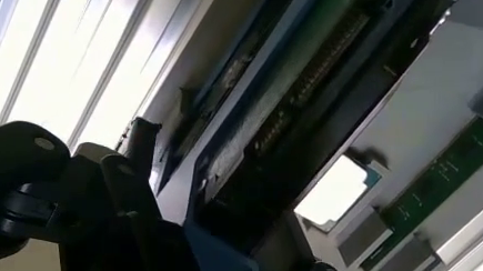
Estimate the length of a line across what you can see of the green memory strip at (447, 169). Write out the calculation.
Physical span ~ 1.9 cm
Opposite edges: (437, 159), (461, 184)
Apparent span = sqrt((461 - 437)**2 + (184 - 159)**2) = 35 px
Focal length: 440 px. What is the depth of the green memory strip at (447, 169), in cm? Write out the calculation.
Distance = focal length * physical span / apparent span = 440 * 1.9 / 35 = 23.9 cm
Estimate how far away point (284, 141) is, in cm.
9.5
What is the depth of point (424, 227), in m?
0.272
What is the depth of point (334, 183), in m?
0.248
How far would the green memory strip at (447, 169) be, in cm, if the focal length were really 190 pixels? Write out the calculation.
Distance = focal length * physical span / apparent span = 190 * 1.9 / 35 = 10.3 cm
